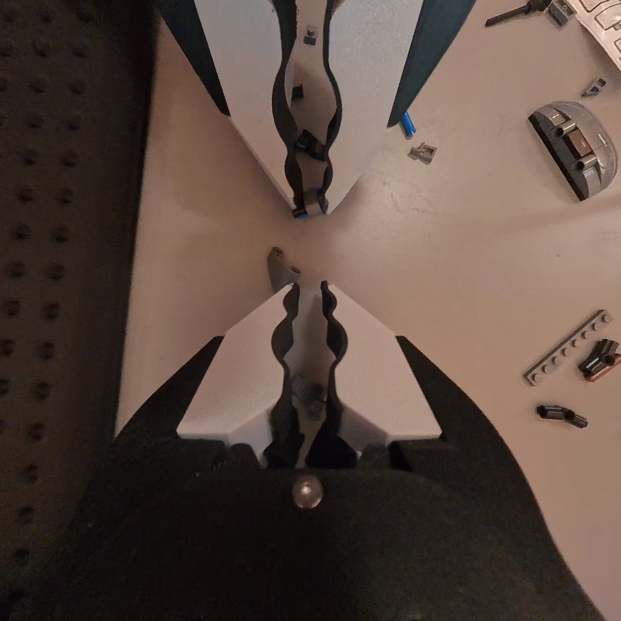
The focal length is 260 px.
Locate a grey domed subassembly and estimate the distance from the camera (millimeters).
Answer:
[578, 147], 156 millimeters

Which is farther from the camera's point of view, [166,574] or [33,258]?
[33,258]

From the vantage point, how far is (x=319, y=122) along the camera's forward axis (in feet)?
0.57

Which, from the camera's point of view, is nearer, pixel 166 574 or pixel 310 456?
pixel 166 574

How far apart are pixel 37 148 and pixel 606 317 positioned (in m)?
0.35

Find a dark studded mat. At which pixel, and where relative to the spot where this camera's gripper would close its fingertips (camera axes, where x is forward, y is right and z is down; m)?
(60,269), offset (-0.005, -0.142, -0.008)

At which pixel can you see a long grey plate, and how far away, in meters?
(568,347), 0.159 meters

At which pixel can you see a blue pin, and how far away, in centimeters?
(409, 124), 16.7 centimeters

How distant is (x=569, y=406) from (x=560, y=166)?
152mm

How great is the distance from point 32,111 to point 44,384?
6.22 inches

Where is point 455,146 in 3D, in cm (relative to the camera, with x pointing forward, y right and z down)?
(17.0, 9.5, -10.7)

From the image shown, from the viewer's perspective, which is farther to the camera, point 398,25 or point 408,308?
point 408,308

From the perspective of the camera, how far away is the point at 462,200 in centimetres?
16.8

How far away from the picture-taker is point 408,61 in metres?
0.08

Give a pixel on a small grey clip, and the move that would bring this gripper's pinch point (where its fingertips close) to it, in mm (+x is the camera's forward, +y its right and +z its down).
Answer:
(423, 152), offset (16, 73, -87)

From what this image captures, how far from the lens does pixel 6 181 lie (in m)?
0.15

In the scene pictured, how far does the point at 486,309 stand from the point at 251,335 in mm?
150

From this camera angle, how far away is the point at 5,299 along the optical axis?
146 millimetres

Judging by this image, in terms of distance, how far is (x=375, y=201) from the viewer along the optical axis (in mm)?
169

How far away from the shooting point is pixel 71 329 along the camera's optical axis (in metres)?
0.15

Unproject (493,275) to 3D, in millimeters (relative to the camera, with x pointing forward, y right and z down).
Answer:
(165, 116, -22)

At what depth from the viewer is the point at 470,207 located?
0.552ft

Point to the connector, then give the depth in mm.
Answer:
[312,203], 149 mm
